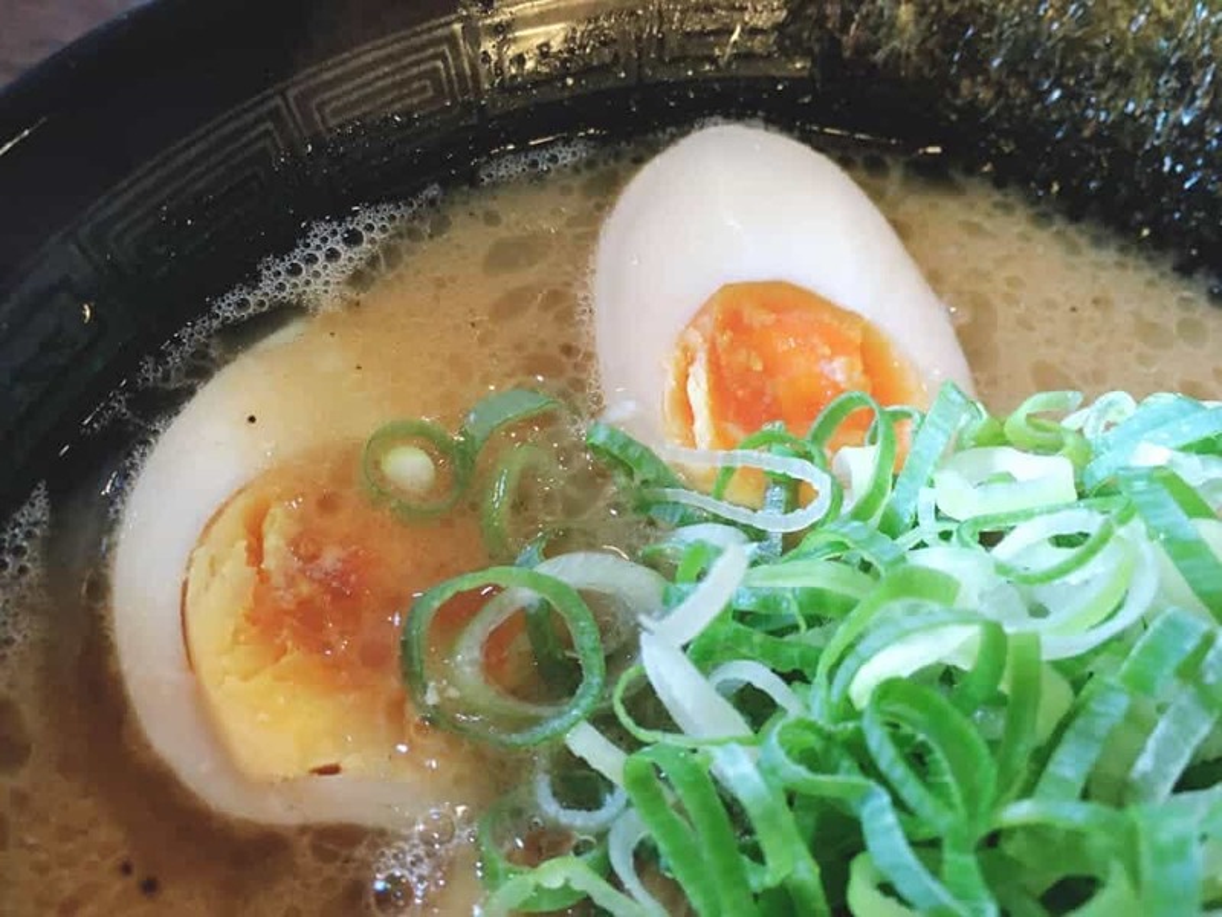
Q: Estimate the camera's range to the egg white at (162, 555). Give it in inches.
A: 7.1 inches
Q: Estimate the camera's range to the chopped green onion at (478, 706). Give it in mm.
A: 171 millimeters
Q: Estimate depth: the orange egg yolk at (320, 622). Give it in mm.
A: 174 millimeters
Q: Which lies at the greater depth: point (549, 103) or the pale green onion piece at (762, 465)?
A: point (549, 103)
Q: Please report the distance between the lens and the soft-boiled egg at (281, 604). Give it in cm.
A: 17.3 centimeters
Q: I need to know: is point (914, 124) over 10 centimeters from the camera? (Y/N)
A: Y
